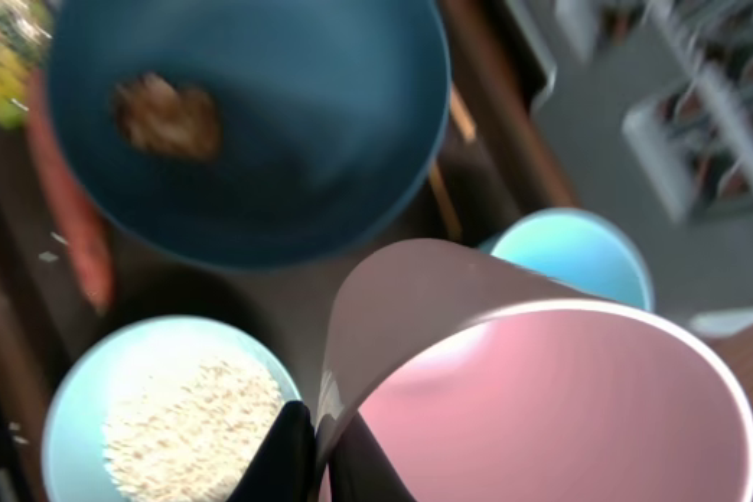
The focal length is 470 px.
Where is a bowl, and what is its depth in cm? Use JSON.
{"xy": [320, 71], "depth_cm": 27.9}
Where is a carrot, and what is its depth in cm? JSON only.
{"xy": [74, 211], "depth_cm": 24.3}
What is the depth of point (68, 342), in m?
0.257
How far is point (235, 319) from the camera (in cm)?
26.5
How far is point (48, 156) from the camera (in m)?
0.241
